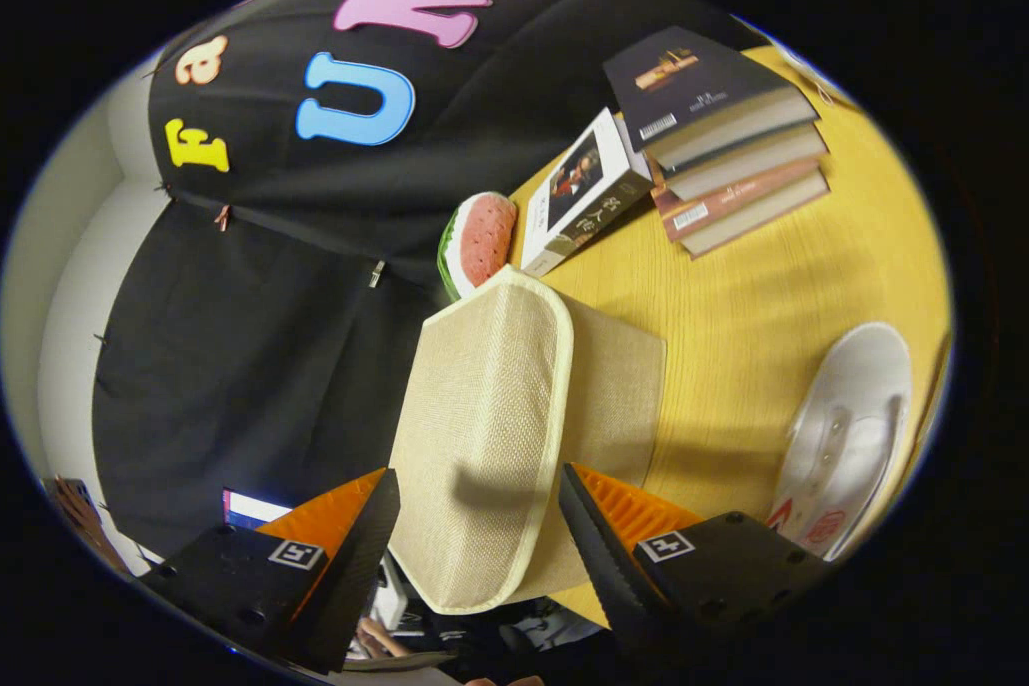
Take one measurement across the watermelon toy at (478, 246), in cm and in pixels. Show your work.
True size ≈ 13.5 cm
Edge pixels: (440, 240), (509, 252)
Apparent size = sqrt((509 - 440)^2 + (252 - 240)^2) = 70 px
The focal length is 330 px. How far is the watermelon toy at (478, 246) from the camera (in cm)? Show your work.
Distance = focal length * true size / apparent size = 330 * 13.5 / 70 = 63.6 cm
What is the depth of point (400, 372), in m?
1.122
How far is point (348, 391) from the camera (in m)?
1.069
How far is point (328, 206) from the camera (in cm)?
92.5
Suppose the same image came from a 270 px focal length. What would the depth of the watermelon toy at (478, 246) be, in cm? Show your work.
Distance = focal length * true size / apparent size = 270 * 13.5 / 70 = 52.1 cm
